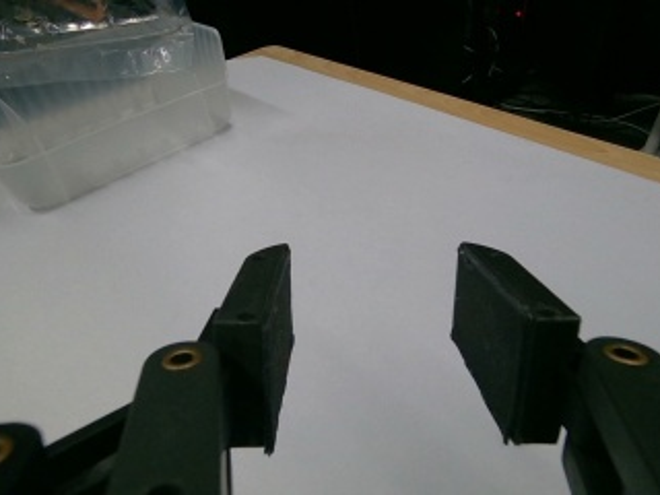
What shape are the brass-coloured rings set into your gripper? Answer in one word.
Round
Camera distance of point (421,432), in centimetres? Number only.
21.5
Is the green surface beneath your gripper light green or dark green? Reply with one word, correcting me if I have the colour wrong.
White
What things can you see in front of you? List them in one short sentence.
I can see my two black gripper fingers, a white surface with a wooden edge, a clear plastic container with shiny plastic at its top, and some cables in the dark background.
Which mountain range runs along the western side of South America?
The Andes
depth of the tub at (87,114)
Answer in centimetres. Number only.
38.5
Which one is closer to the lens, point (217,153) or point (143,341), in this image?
point (143,341)
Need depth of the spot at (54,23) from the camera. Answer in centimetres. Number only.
36.4
